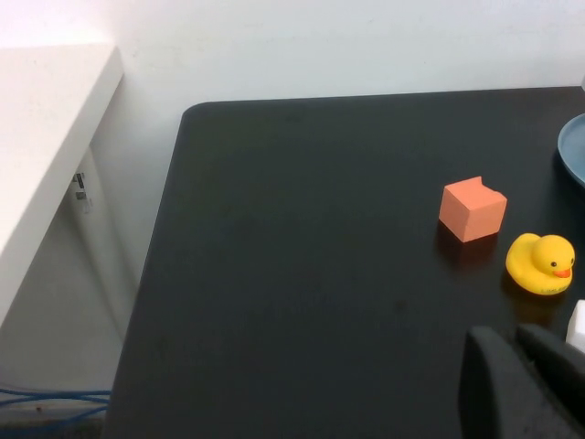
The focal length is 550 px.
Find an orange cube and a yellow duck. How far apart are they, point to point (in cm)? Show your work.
Orange cube: pixel (472, 208), depth ≈ 47.1 cm
Yellow duck: pixel (539, 262), depth ≈ 43.3 cm
Difference across the image ≈ 5.9 cm
Depth difference = 47.1 - 43.3 = 3.8 cm
Total distance = √(difference across the image² + depth difference²) = √(5.9² + 3.8²) = 7.0 cm
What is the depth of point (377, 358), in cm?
39.5
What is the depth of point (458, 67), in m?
0.706
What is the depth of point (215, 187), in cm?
56.4
